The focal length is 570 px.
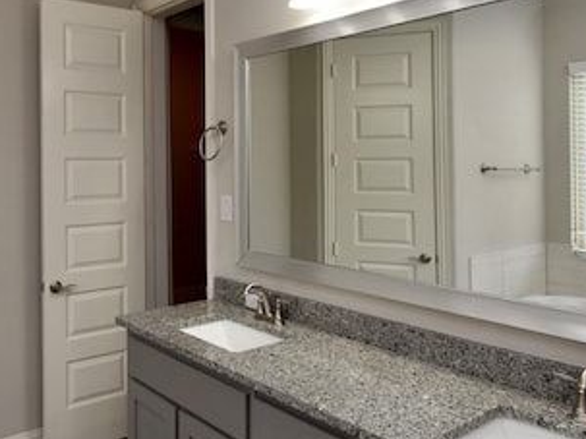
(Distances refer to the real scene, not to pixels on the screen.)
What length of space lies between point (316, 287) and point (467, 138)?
0.76 metres

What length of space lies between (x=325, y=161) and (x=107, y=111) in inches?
49.3

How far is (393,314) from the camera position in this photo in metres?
1.94

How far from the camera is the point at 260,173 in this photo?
2.33 metres

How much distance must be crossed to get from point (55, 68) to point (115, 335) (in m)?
1.38

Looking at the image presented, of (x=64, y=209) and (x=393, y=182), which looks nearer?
(x=393, y=182)

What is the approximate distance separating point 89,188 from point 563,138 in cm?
200

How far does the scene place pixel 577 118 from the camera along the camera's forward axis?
1544mm

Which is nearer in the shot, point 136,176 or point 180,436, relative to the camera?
point 180,436

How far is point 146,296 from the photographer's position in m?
3.01

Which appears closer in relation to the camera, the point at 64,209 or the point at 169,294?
the point at 64,209

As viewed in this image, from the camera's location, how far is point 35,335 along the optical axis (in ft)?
8.96

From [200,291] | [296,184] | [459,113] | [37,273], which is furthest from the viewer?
[200,291]

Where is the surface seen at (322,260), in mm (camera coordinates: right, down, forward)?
(87, 138, 2126)

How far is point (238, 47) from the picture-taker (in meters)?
2.31

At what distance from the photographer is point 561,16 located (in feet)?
5.01

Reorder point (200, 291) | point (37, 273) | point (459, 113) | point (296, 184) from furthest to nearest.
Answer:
point (200, 291)
point (37, 273)
point (296, 184)
point (459, 113)

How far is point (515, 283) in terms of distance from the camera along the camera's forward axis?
166 centimetres

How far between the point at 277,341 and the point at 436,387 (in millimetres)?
594

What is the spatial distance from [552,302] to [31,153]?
2228 mm

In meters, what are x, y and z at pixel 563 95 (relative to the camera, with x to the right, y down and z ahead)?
(0.65, -0.32, 1.55)

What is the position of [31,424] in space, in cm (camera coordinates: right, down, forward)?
(-131, 103, 276)

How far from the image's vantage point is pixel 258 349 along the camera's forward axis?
1.87m
